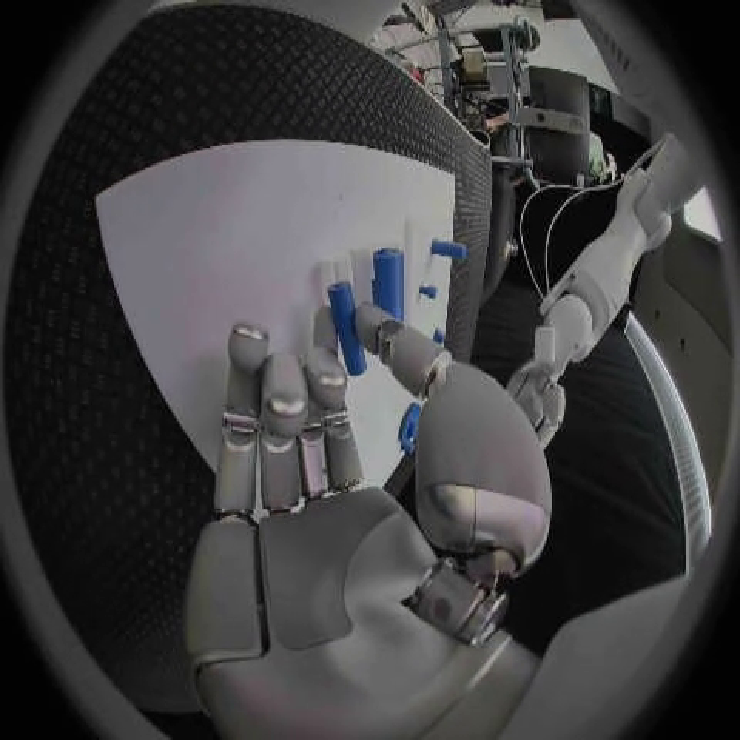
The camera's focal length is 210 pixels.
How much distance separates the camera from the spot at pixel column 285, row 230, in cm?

11.0 cm.

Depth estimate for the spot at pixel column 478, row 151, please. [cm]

33.2 cm.

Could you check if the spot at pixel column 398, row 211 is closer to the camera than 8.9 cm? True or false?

False.

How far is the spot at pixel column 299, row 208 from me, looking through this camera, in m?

0.113 m.

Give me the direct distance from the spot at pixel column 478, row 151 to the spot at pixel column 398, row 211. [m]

0.381 m.

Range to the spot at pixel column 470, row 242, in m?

0.402 m.

